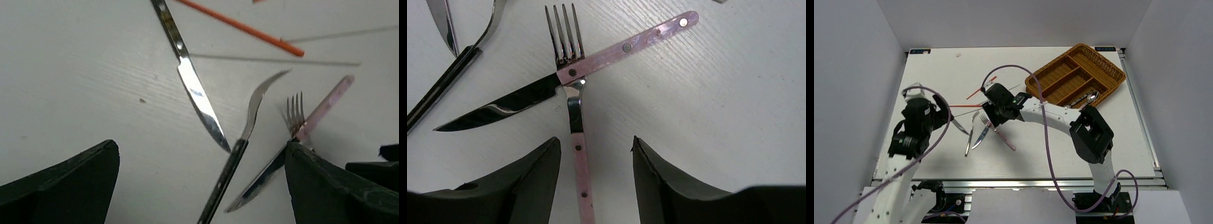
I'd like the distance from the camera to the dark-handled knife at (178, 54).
13.1 inches
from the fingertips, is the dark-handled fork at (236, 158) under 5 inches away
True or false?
false
